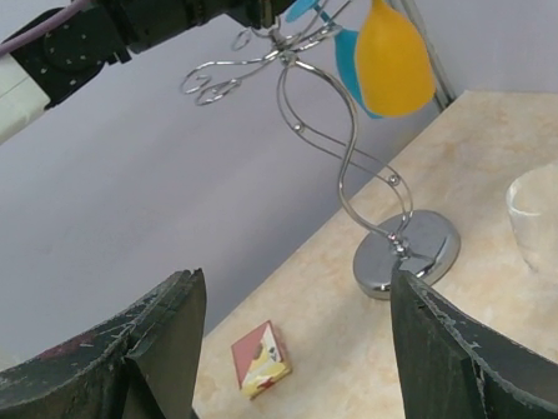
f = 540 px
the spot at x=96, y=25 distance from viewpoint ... 0.420 meters.
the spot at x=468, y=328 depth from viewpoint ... 0.099 meters.
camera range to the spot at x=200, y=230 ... 0.862 meters.
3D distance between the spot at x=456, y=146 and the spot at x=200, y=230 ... 0.428 meters.
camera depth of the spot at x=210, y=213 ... 0.864 meters.
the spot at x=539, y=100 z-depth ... 0.820 meters.
